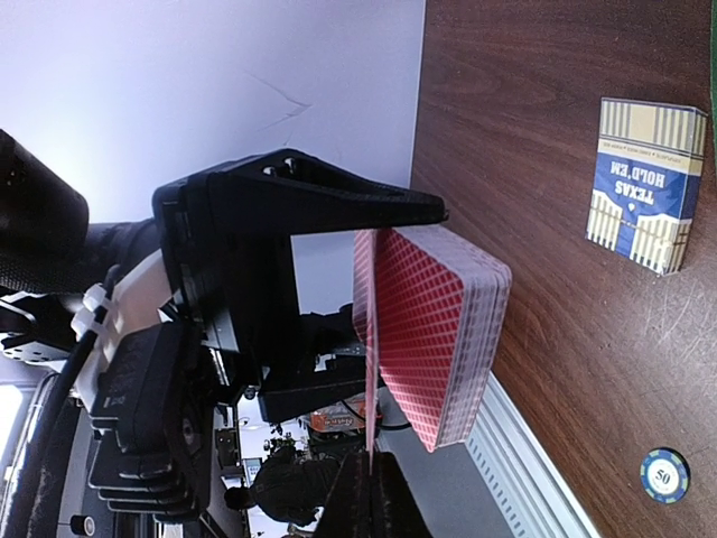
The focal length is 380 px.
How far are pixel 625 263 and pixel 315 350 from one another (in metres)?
0.20

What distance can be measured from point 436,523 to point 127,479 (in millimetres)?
647

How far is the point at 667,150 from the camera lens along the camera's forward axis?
5.82 inches

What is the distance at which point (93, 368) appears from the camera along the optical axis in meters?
0.08

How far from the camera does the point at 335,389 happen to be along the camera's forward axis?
5.93 inches

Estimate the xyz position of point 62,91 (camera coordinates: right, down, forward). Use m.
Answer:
(-0.424, -0.245, 0.376)

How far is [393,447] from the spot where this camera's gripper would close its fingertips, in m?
0.74

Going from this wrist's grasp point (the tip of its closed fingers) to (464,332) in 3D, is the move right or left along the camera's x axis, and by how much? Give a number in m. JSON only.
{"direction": "right", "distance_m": 0.024}

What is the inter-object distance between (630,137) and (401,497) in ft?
0.70

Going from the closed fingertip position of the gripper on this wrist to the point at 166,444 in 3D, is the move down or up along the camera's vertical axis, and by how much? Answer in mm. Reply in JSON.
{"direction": "up", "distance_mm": 18}

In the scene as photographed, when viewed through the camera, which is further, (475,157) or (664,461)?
(475,157)

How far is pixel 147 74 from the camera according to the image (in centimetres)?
41.1

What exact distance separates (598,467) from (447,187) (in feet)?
1.09

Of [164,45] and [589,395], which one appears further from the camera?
[164,45]

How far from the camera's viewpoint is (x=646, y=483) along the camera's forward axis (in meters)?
0.18

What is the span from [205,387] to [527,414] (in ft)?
1.03

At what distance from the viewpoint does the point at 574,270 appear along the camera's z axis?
25.5cm

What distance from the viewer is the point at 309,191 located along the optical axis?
0.12 meters

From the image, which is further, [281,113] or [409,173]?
[409,173]

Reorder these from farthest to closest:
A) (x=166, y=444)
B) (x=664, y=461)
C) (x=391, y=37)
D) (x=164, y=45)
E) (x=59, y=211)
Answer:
(x=391, y=37) > (x=164, y=45) > (x=664, y=461) > (x=59, y=211) > (x=166, y=444)

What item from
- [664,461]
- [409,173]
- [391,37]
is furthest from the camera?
[409,173]

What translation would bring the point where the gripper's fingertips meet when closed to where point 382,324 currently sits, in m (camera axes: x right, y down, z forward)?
(0.006, -0.032, 0.055)

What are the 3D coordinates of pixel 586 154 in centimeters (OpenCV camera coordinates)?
(15.6, -7.8, 22.7)

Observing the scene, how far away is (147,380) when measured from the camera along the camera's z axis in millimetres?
77

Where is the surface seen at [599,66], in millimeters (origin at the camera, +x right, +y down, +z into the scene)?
(158, -133, 196)

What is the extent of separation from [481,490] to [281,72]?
600mm

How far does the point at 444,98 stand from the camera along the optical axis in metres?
0.41
